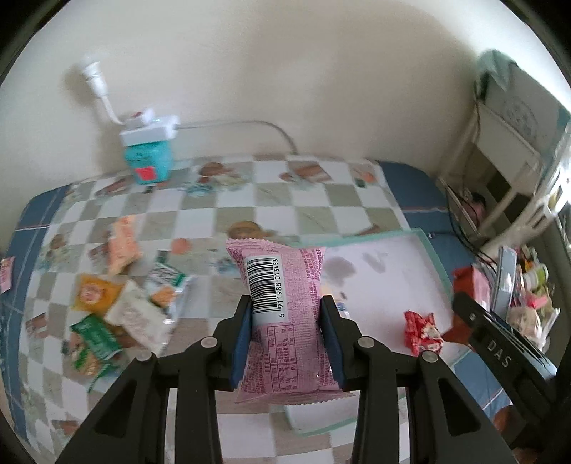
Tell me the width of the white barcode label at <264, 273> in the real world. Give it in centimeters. Roughly 1.8 cm.
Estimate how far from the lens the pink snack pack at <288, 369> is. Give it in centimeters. Approximately 9.0 cm.
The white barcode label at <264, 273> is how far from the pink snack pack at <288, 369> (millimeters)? Looks like 49 mm.
